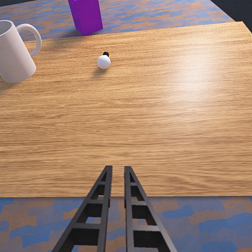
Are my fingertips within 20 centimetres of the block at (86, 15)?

No

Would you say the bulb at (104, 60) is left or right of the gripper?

Left

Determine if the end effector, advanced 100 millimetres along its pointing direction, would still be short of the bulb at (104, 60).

Yes

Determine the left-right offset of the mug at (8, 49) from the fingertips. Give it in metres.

Left: 0.193 metres

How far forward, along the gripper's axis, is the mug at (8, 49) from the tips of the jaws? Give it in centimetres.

About 22.0 centimetres

